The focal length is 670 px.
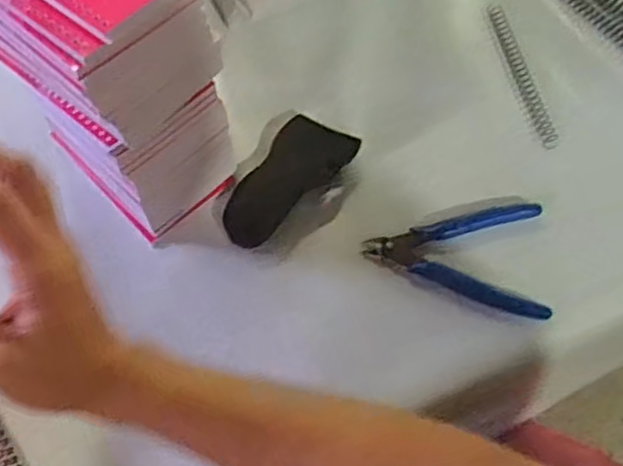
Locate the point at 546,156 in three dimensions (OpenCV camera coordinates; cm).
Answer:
(17.1, -5.8, 51.0)

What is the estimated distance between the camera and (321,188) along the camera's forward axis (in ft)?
1.62

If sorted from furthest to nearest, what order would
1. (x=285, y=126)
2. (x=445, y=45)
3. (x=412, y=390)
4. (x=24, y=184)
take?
(x=445, y=45)
(x=285, y=126)
(x=412, y=390)
(x=24, y=184)

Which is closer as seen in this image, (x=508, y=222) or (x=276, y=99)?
(x=508, y=222)

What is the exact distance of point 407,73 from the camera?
1.805 ft

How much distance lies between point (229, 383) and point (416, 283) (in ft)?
0.56

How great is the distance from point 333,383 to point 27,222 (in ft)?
0.79

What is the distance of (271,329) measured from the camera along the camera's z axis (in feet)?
1.51

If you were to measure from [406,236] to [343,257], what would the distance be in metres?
0.05

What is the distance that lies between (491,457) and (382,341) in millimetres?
134

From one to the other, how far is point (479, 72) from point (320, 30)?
137mm

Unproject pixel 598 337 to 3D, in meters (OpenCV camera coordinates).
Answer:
(0.184, 0.067, 0.460)

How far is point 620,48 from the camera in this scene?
0.56 metres

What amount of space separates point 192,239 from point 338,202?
0.358ft

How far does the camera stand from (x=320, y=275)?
0.47 m

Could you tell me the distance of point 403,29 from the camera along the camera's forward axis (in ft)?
1.87

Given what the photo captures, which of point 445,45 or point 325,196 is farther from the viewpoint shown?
point 445,45

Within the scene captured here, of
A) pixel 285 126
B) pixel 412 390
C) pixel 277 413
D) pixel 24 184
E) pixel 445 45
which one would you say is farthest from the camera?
pixel 445 45

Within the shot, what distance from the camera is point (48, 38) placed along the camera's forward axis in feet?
1.03

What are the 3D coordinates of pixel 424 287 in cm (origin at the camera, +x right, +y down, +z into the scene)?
(7.4, 3.6, 46.4)

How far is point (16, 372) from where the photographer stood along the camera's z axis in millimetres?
274

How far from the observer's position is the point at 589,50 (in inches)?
22.88

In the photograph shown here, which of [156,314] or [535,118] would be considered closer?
[156,314]
